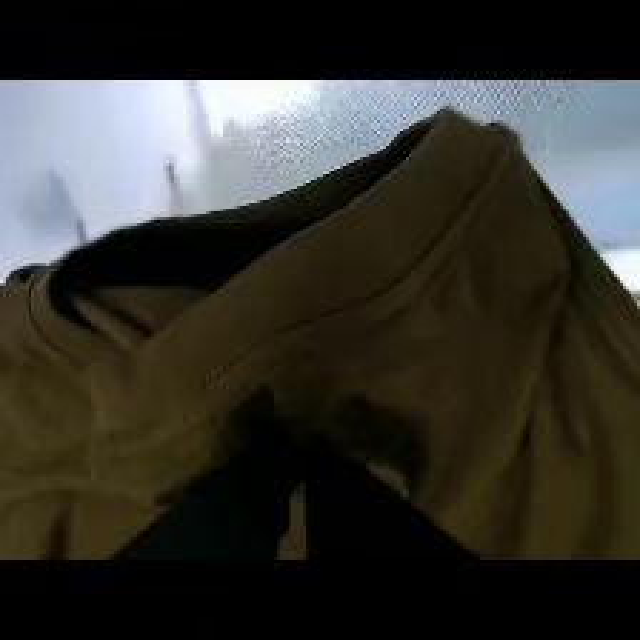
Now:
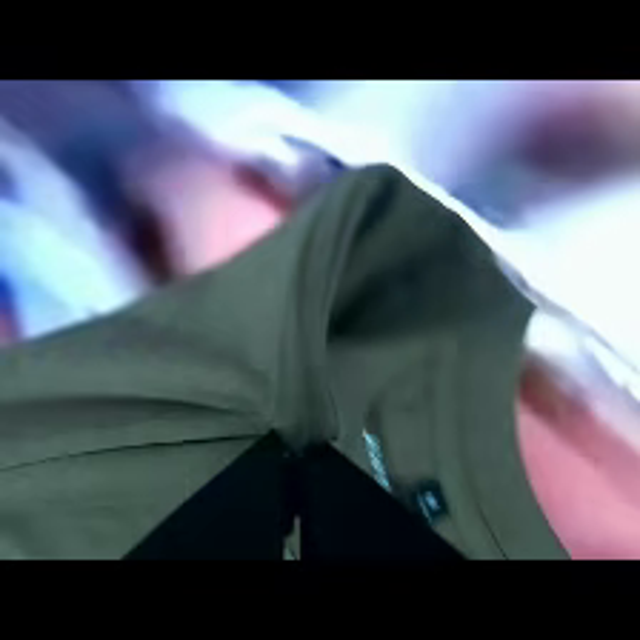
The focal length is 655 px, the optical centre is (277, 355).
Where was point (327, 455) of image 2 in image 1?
on the gripper
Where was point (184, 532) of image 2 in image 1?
on the gripper
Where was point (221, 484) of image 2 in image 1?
on the gripper
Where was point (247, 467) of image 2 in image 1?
on the gripper
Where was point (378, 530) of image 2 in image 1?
on the gripper
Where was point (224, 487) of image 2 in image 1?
on the gripper
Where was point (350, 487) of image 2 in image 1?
on the gripper
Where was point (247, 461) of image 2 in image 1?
on the gripper
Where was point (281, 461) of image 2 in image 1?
on the gripper
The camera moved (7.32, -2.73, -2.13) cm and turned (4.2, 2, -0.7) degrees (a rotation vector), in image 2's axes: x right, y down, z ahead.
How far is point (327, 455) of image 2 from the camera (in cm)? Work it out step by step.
In image 1: it moves with the camera, so can't triangulate
Estimated depth ≈ 14.2 cm
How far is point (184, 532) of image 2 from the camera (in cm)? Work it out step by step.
In image 1: it moves with the camera, so can't triangulate
Estimated depth ≈ 10.6 cm
